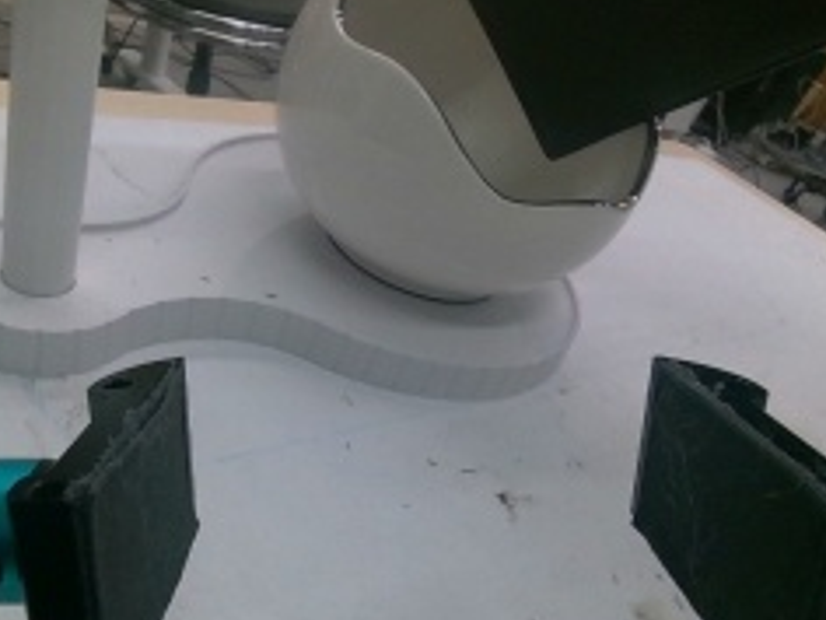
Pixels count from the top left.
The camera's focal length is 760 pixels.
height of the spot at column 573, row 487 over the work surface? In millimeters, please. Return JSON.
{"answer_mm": 0}
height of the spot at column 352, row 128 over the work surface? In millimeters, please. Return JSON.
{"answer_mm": 71}
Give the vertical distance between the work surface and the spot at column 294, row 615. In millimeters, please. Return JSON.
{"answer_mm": 0}
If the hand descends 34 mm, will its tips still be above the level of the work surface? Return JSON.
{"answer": true}
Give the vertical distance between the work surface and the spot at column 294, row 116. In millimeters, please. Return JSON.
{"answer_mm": 62}
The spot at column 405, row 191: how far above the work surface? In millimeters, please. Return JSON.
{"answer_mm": 60}
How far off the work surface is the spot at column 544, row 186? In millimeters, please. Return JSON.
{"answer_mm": 54}
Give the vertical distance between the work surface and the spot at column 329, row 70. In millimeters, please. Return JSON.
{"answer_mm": 82}
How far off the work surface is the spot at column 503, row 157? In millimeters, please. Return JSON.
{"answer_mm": 54}
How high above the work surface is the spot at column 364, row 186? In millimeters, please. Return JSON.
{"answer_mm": 55}
